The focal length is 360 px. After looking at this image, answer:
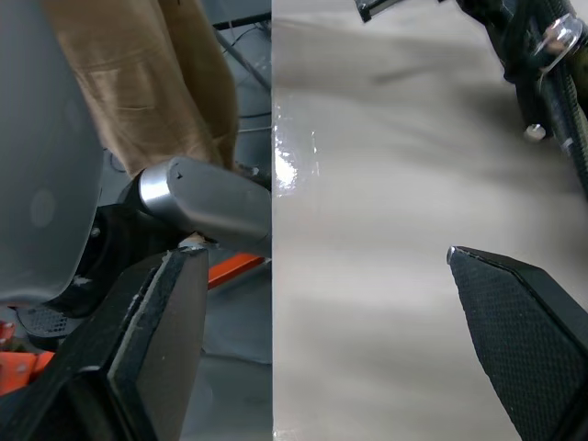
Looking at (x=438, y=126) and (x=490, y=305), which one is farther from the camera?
(x=438, y=126)

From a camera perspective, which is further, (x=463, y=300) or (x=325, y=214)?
(x=325, y=214)

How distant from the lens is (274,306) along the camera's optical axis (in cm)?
19.7

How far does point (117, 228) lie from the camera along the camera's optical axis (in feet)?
0.971

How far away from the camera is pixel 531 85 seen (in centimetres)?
18.1

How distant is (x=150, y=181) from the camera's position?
39.3cm

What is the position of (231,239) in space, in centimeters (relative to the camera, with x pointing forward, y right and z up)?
(47.9, -7.5, -2.5)

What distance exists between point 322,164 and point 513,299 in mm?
173

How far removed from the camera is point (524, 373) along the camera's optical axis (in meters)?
0.070

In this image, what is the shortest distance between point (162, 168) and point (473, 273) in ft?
1.209

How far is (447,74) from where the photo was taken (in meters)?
0.254

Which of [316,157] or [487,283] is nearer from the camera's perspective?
[487,283]

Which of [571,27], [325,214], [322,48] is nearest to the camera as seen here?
[571,27]

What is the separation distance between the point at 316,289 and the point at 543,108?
0.491 feet

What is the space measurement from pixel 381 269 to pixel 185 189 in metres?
0.268

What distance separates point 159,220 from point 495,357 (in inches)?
12.89

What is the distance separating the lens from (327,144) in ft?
0.801

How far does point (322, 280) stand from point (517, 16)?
16.1 centimetres

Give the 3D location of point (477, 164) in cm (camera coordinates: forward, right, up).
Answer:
(21.3, 11.1, 3.3)

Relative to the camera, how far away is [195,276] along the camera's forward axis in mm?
87

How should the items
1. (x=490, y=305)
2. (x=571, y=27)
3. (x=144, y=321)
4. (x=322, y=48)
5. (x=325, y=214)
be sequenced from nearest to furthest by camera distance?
(x=144, y=321), (x=490, y=305), (x=571, y=27), (x=325, y=214), (x=322, y=48)

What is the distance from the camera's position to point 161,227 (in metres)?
0.346

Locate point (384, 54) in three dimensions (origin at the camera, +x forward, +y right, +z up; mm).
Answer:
(277, 73, 127)
